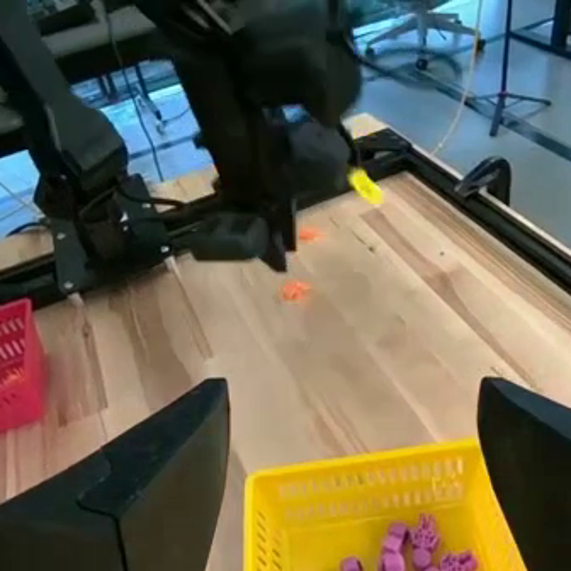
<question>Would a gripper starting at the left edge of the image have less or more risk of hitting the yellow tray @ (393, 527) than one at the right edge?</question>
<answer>less</answer>
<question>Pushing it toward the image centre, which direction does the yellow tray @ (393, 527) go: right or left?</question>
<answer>left</answer>
